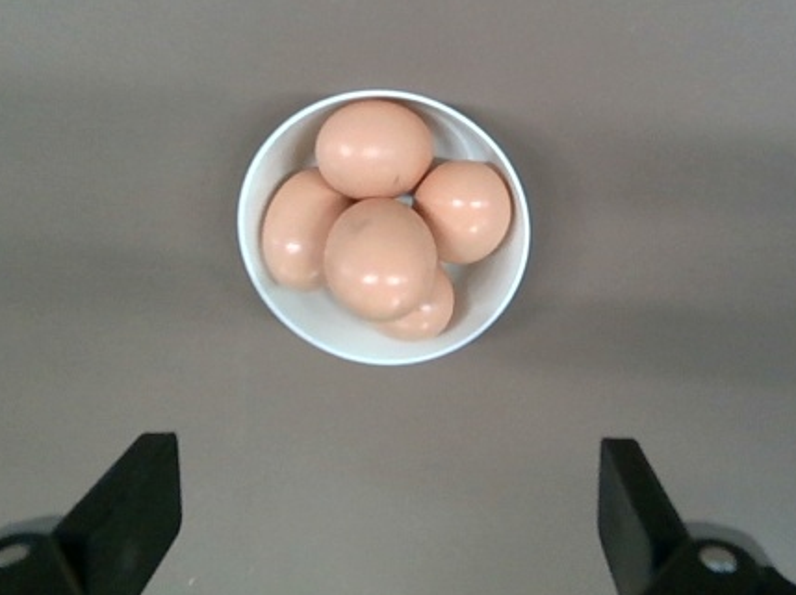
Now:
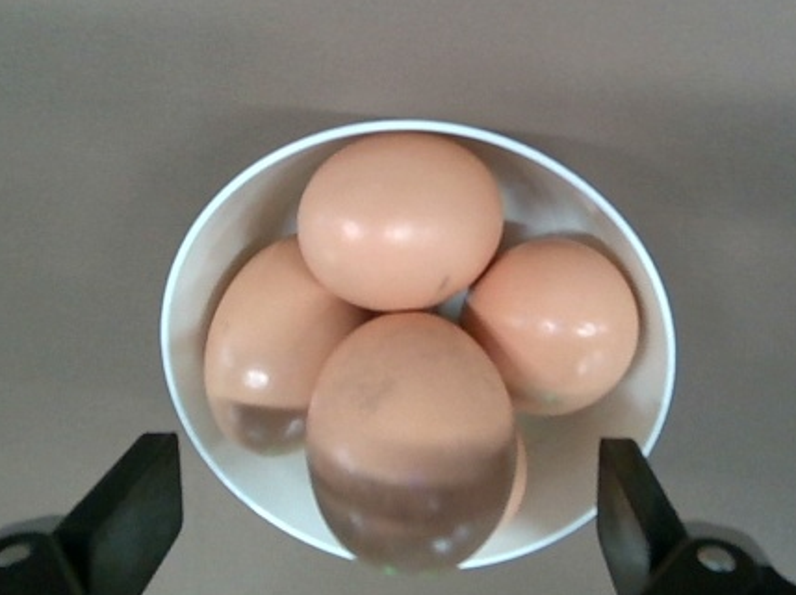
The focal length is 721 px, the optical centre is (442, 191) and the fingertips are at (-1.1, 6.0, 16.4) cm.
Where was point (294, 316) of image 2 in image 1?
[314, 208]
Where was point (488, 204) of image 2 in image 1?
[424, 140]
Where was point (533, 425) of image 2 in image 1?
[454, 271]
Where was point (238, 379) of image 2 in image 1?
[283, 244]
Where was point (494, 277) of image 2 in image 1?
[427, 180]
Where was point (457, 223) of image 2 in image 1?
[405, 147]
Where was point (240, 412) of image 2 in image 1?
[284, 267]
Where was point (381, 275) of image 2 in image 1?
[361, 175]
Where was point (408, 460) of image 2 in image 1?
[377, 257]
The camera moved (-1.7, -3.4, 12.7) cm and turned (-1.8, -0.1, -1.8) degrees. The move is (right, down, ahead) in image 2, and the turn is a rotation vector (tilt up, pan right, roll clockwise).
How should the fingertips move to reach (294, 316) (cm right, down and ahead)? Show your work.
Same point in image 1: (314, 208)
Lens distortion: small
Corrected for the turn = (314, 208) rotated by (1.8, 0.1, 1.8) degrees = (315, 181)
Parallax in y = 181 - 316 = -135 px
Pixels from centre = 181 - 191 = -10 px
Depth = (focal length × move down - pixels from centre × move ahead) / parallax = (721 × (-3.4) - (-10) × 12.7) / (-135) = (-2451.4 - (-127)) / (-135) = -2324.4 / (-135) = 17.2 cm
Right of the camera = (x - centre x) × depth / focal length = (294 - 442) × 17.2 / 721 = -3.5 cm
Down from the camera = (y - centre y) × depth / focal length = (316 - 191) × 17.2 / 721 = 3.0 cm
From the fingertips = (right, down, depth) - fingertips = (-3.5, 3.0, 17.2) - (-1.1, 6.0, 16.4) = (-2.4, -3.0, 0.8) cm
If I closed now, would that point be between the fingertips? no
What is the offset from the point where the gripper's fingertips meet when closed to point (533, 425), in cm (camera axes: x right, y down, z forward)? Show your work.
Same point in image 1: (454, 271)
Lens distortion: small
Corrected for the turn = (454, 271) rotated by (1.8, 0.1, 1.8) degrees = (453, 249)
Parallax in y = 249 - 425 = -176 px
Pixels from centre = 249 - 191 = 58 px
Depth = (focal length × move down - pixels from centre × move ahead) / parallax = (721 × (-3.4) - 58 × 12.7) / (-176) = (-2451.4 - 736.6) / (-176) = -3188 / (-176) = 18.1 cm
Right of the camera = (x - centre x) × depth / focal length = (533 - 442) × 18.1 / 721 = 2.3 cm
Down from the camera = (y - centre y) × depth / focal length = (425 - 191) × 18.1 / 721 = 5.9 cm
From the fingertips = (right, down, depth) - fingertips = (2.3, 5.9, 18.1) - (-1.1, 6.0, 16.4) = (3.4, -0.1, 1.7) cm
If I closed now, would that point be between the fingertips? no
